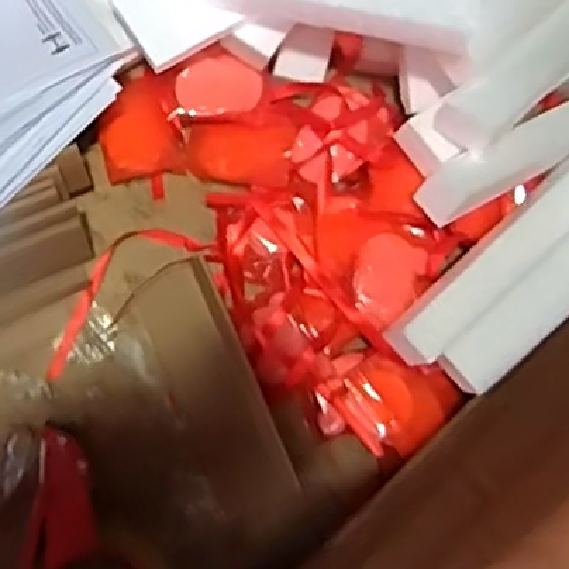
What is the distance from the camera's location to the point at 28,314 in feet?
1.976

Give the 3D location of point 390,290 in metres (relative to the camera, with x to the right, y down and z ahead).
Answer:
(0.075, 0.004, 0.637)

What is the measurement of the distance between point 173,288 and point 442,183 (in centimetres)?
20.6

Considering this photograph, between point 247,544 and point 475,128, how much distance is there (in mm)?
331

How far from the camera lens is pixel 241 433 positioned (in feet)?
2.061

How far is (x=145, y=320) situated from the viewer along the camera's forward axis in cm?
62.6

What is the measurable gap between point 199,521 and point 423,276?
243 millimetres

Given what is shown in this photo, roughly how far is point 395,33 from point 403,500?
304mm

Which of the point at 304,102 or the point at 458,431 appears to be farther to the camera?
the point at 304,102

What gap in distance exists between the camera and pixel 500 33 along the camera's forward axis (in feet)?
1.973

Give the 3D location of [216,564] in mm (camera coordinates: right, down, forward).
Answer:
(-51, 200, 614)

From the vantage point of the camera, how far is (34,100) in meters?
0.544

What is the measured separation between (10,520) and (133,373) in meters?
0.136

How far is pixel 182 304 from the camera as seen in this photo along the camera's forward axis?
63.0 cm

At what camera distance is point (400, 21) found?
538mm

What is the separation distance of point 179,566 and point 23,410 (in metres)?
0.159

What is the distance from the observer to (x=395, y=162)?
0.637m

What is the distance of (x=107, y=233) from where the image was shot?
631 millimetres

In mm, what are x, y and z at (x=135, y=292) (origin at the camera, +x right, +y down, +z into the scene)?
(-113, 6, 623)
